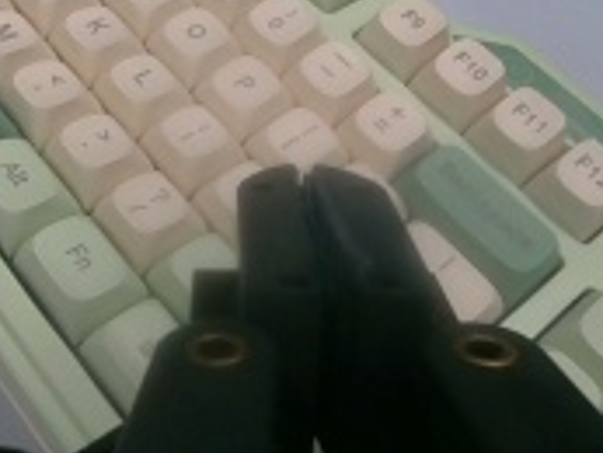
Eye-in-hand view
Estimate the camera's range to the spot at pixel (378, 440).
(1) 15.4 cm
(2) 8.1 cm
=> 2
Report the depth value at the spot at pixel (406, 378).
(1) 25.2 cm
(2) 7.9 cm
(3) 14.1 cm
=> 2
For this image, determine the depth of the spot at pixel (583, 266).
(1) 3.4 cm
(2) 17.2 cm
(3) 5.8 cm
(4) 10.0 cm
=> 2
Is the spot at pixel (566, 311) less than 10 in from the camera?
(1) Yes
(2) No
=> 1
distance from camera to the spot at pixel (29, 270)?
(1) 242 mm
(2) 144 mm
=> 2
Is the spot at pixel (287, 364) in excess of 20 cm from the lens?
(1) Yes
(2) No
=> 2
